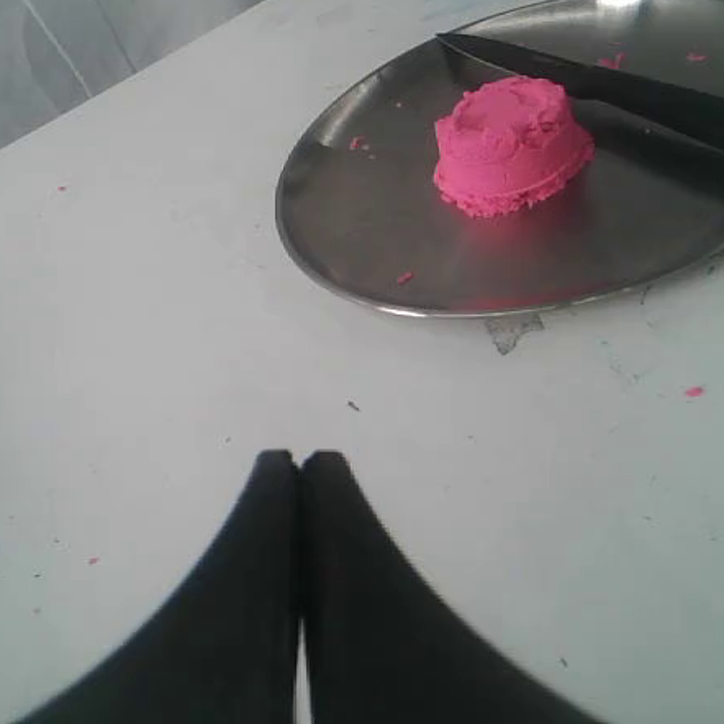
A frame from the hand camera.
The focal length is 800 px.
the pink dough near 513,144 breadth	7.0 cm
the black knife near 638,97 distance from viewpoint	36.8 cm
